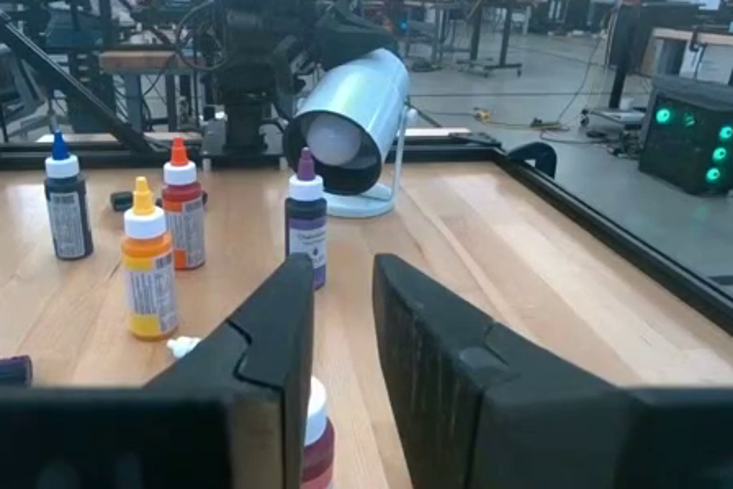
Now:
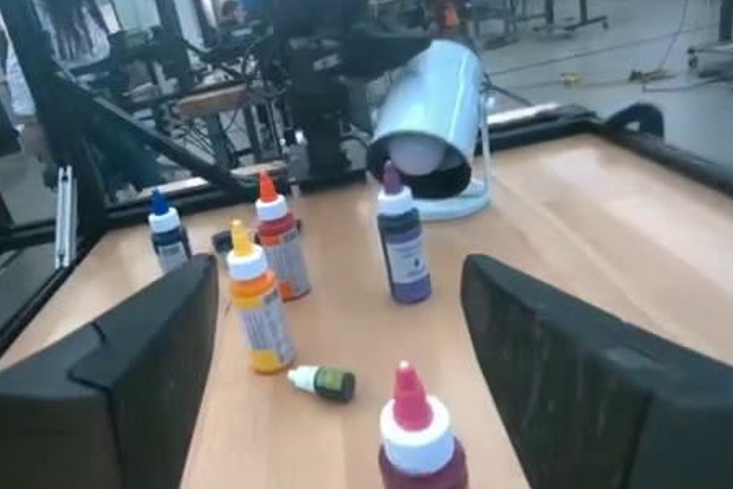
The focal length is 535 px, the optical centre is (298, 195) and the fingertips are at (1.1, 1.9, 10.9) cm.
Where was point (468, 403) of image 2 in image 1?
[340, 388]
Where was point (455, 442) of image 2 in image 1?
[327, 421]
